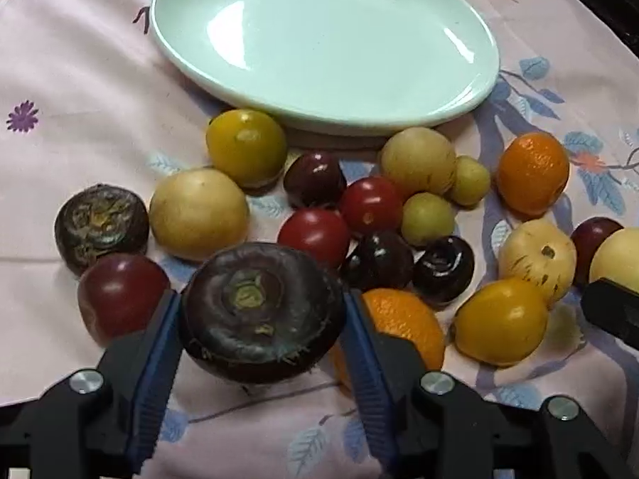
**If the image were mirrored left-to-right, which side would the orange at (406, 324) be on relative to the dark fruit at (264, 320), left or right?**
left

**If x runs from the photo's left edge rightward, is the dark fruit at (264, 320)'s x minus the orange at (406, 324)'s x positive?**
no

